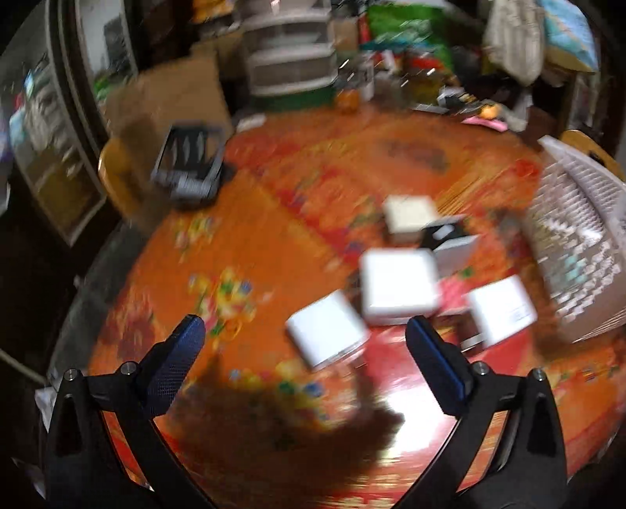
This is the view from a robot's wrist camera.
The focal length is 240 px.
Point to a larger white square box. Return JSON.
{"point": [399, 286]}

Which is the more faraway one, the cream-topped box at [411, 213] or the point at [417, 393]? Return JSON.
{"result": "cream-topped box at [411, 213]"}

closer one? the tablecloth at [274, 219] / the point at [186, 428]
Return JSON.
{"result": "point at [186, 428]"}

